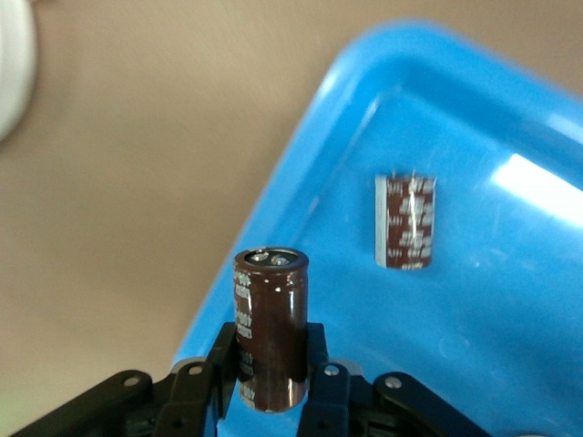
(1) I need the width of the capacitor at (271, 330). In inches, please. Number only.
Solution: 1
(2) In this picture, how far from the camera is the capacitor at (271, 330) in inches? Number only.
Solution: 5
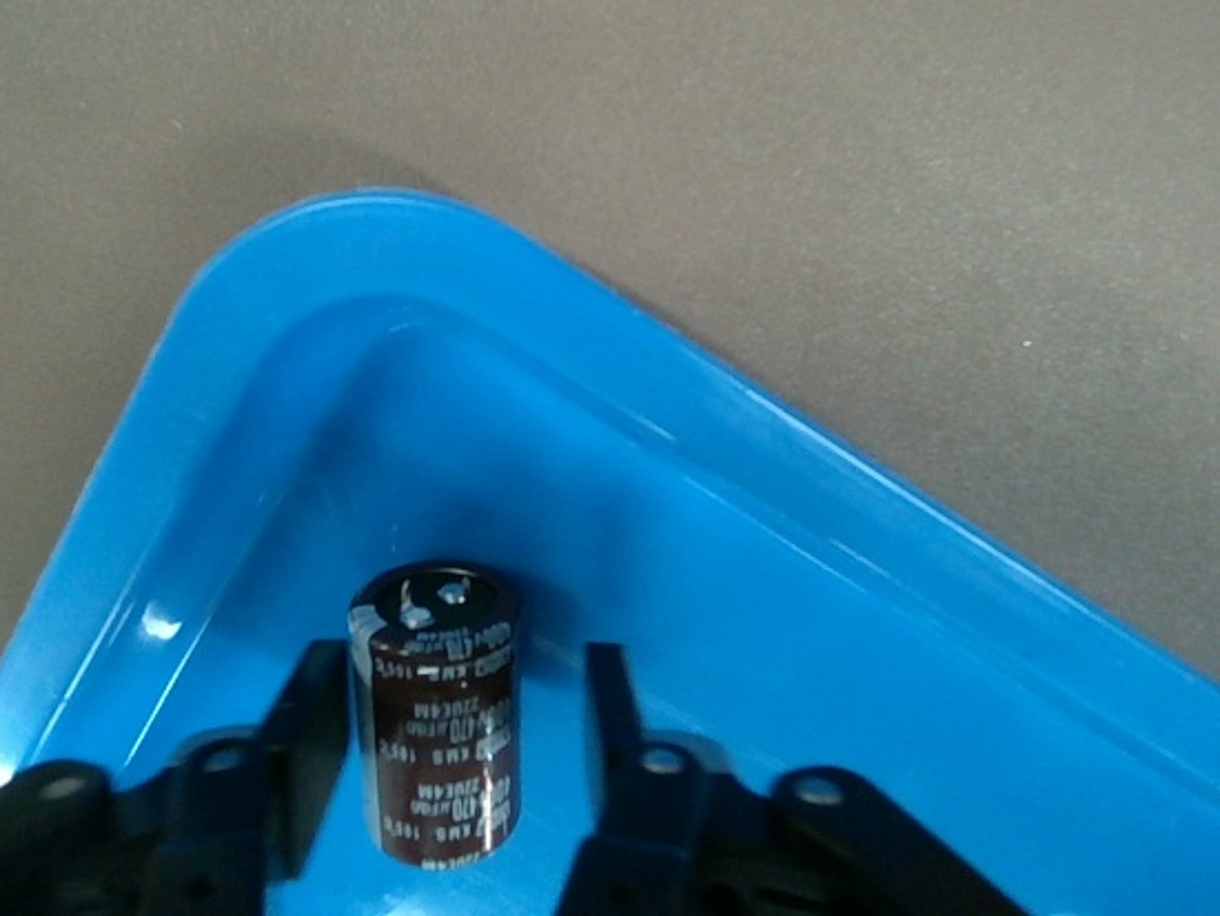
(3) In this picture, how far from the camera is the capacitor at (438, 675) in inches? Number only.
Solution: 5
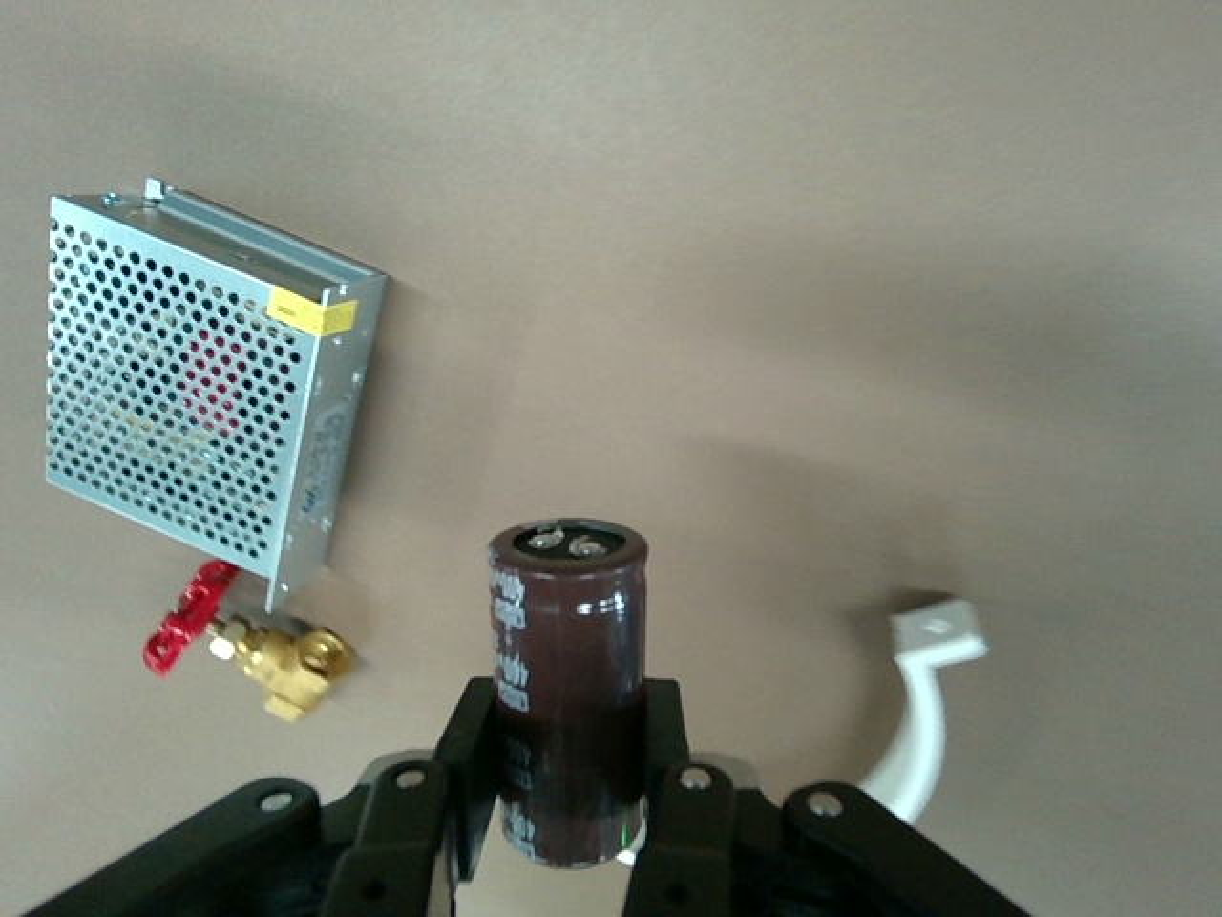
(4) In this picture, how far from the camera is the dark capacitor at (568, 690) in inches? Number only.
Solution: 5
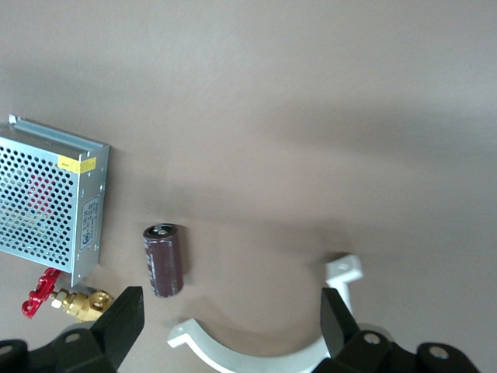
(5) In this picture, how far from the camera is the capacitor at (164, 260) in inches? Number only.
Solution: 10
